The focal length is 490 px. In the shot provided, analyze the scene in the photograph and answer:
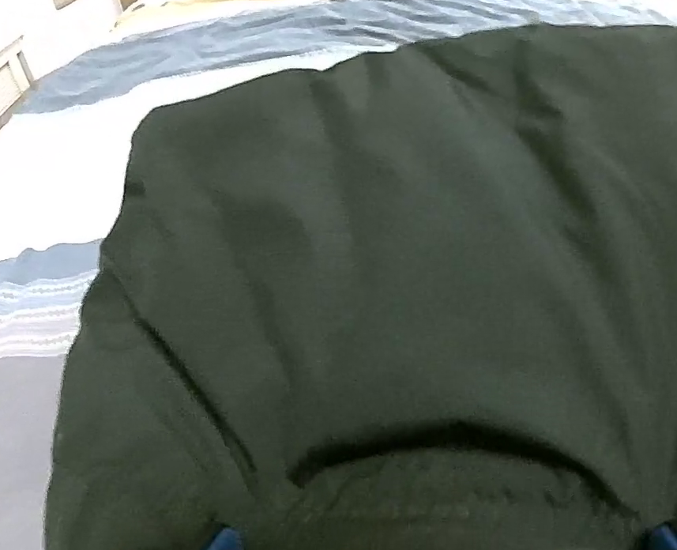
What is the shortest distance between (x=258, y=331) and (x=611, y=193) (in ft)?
0.360

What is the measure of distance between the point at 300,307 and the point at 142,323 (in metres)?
0.053

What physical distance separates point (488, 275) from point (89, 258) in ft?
1.068

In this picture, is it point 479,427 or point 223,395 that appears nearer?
point 479,427

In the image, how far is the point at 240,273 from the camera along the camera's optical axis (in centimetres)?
14.6

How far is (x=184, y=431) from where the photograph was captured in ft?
0.402

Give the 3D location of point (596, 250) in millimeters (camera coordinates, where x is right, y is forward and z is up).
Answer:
(70, 122, 9)

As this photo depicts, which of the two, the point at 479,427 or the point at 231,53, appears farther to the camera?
the point at 231,53

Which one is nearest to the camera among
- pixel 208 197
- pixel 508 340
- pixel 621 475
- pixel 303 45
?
pixel 621 475

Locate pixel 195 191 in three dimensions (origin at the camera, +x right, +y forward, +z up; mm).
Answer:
(-51, 166, 31)

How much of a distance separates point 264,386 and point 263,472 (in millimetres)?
22

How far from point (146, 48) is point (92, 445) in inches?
31.63

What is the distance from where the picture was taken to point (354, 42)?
556 millimetres

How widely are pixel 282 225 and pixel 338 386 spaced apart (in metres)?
0.053

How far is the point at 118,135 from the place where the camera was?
0.493 metres

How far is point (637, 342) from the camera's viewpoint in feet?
0.354

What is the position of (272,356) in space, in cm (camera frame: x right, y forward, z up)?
(-1.8, 13.0, -2.1)

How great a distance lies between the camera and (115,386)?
0.436 feet

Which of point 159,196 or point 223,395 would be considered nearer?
point 223,395

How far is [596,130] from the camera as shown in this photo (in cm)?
13.8

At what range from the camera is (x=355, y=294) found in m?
0.132

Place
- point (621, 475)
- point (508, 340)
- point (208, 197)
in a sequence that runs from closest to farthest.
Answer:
1. point (621, 475)
2. point (508, 340)
3. point (208, 197)

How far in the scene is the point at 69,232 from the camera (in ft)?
1.249
